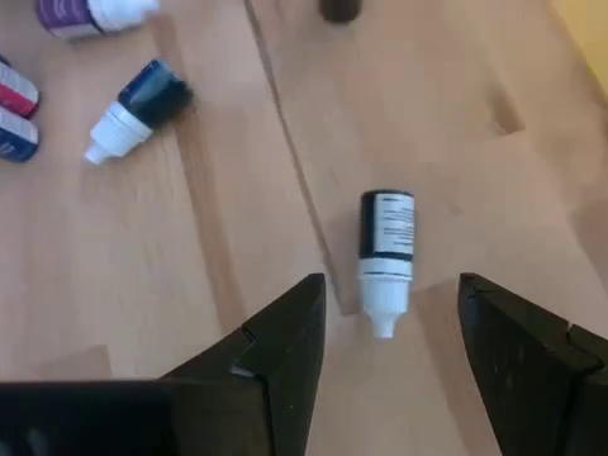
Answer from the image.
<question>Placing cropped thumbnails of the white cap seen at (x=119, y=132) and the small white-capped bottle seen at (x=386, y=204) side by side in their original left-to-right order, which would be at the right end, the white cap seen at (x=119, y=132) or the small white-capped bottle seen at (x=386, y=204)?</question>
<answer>The small white-capped bottle</answer>
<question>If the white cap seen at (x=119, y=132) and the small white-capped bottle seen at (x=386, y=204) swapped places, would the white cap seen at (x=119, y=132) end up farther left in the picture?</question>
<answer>No</answer>
